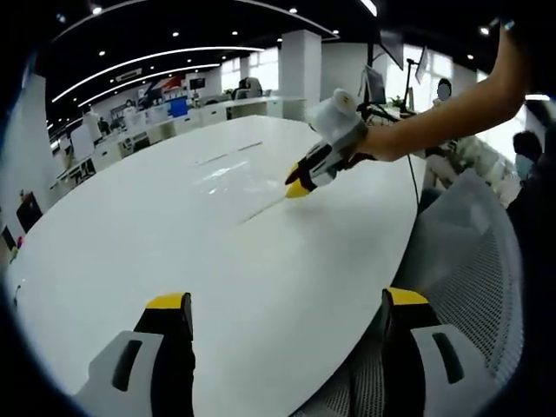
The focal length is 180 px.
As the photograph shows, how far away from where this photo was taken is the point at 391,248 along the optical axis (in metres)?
0.266

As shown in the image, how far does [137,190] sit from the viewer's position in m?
0.432

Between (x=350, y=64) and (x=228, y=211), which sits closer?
(x=228, y=211)

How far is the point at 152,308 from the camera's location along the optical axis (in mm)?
71

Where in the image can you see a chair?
[470, 261]

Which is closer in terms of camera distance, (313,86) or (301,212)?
(301,212)

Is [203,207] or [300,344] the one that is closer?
[300,344]

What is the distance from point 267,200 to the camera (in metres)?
0.377

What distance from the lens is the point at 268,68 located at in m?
4.251

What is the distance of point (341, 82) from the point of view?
142.36 inches

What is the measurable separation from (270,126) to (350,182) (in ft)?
2.220

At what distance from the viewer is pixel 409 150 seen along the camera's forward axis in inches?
8.56

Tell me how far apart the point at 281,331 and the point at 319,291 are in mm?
71

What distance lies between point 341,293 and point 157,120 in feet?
8.707

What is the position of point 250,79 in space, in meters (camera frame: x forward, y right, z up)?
(3.423, -0.755, 2.995)

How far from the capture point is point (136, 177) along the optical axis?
51.1cm

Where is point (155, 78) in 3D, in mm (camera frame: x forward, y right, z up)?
(3541, -3998, 4079)

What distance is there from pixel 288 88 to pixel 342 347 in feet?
15.839
